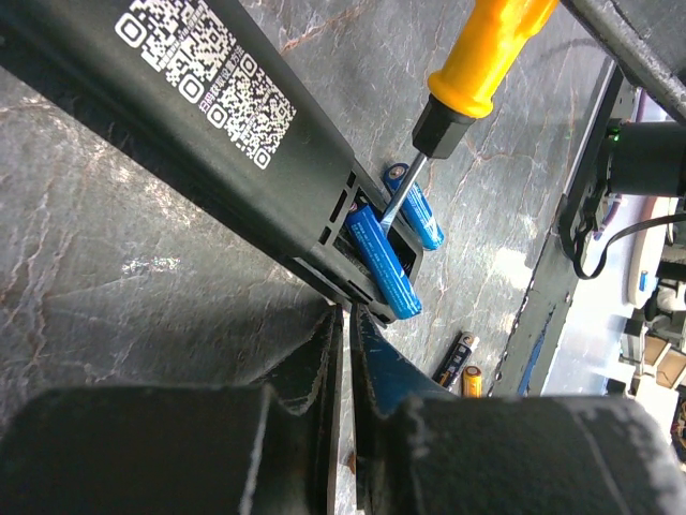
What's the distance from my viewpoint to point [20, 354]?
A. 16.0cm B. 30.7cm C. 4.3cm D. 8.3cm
D
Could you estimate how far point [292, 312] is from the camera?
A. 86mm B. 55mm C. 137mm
C
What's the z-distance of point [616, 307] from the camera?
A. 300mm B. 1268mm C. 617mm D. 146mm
C
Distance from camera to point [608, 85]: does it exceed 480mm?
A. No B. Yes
A
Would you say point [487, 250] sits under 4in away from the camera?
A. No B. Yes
A
